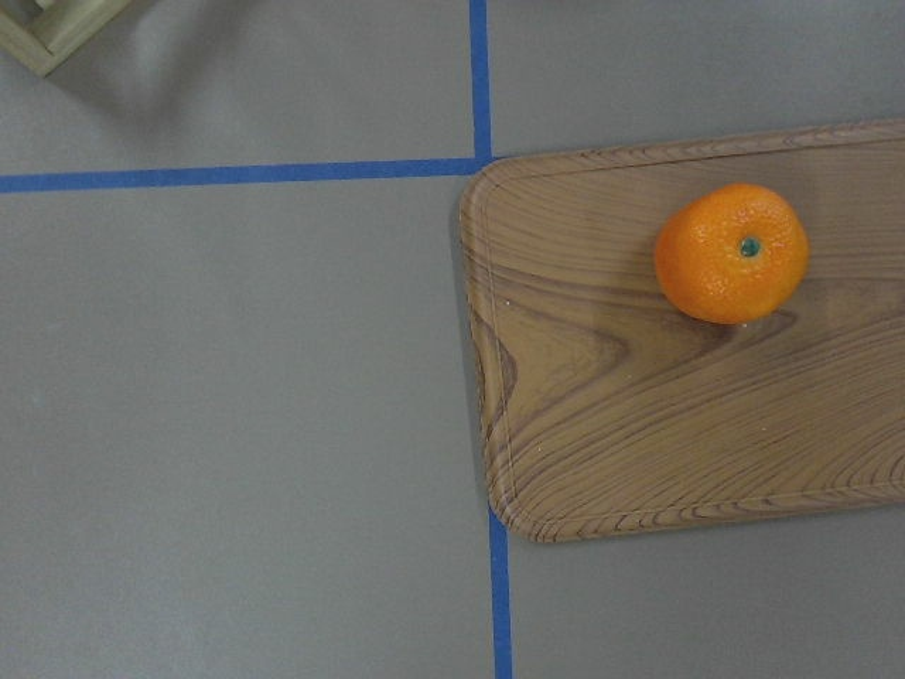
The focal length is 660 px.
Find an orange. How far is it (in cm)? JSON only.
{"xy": [730, 253], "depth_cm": 31.8}
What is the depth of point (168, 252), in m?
0.379
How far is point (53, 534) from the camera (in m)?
0.374
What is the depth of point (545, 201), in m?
0.369
